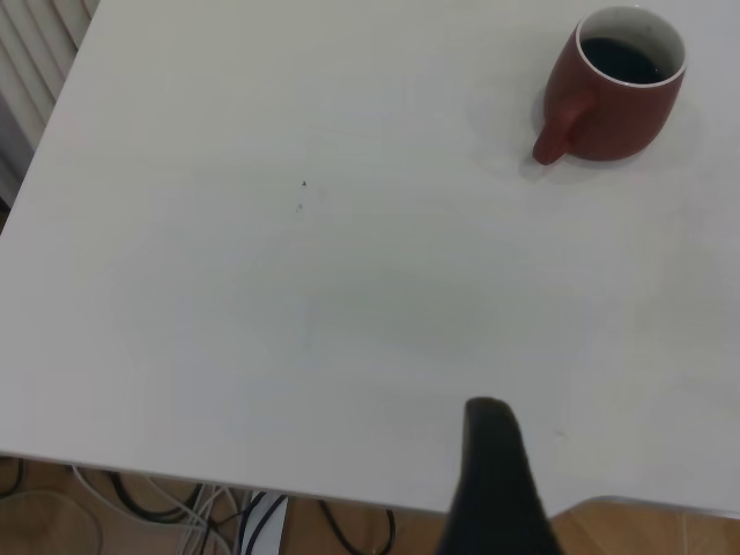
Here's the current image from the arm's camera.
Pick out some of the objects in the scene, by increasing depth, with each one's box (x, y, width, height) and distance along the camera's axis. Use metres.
red mug: [533, 7, 153, 158], 0.508 m
white radiator: [0, 0, 98, 205], 0.691 m
black cable: [106, 472, 96, 52], 1.308 m

